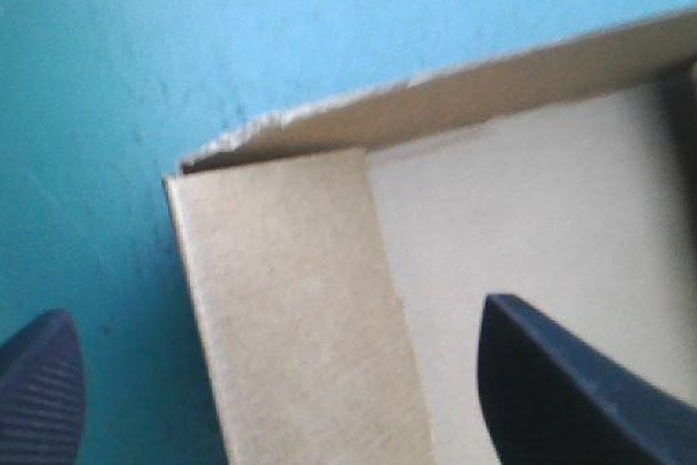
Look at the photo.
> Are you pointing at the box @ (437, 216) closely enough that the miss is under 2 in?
no
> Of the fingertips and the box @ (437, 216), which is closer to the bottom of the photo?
the fingertips
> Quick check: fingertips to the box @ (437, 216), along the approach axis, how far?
around 0.138 m
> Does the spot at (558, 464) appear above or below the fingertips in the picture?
below
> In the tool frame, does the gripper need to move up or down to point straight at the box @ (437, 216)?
down
